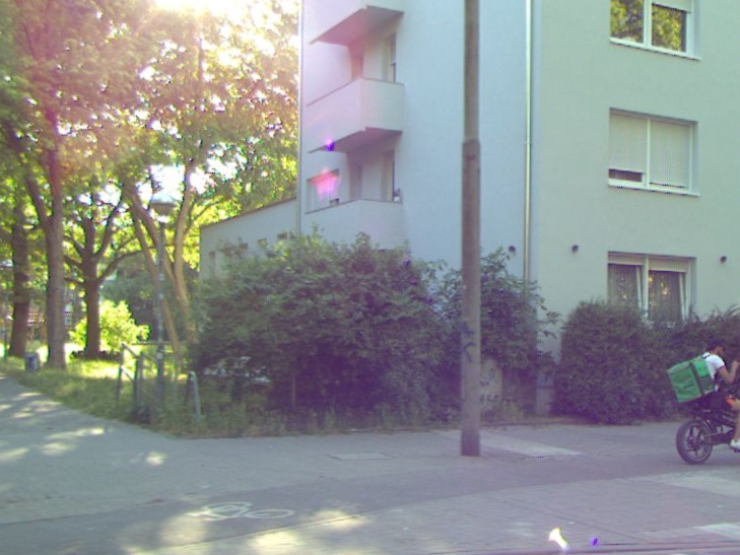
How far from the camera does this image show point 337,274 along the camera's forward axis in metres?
16.6

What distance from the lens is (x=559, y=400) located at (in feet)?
59.3

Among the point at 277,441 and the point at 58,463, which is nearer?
the point at 58,463

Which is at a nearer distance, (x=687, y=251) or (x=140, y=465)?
(x=140, y=465)

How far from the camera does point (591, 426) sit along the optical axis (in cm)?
1629

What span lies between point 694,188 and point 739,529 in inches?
562

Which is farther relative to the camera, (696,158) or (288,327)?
(696,158)

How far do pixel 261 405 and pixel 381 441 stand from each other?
3505 millimetres

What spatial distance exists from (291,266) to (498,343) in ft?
13.0

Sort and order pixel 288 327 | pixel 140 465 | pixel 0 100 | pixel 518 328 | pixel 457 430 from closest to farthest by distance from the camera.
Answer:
pixel 140 465
pixel 457 430
pixel 288 327
pixel 518 328
pixel 0 100

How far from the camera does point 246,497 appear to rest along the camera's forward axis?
9.40m

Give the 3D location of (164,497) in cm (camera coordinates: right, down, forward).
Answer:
(-186, 195, 928)

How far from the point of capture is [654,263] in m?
21.0

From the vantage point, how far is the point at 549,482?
34.1 feet

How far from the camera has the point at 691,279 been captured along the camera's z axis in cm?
2101

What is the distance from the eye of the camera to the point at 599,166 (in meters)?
20.0

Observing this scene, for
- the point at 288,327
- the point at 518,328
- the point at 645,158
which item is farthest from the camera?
the point at 645,158

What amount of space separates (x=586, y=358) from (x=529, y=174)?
3867 mm

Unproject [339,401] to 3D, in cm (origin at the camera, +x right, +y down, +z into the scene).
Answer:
(-50, 209, 1747)

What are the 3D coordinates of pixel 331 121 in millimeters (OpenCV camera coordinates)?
(-909, -3705, 25274)

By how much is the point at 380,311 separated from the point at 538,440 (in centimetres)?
384

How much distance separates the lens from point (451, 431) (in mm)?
14983

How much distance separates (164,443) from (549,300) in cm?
887
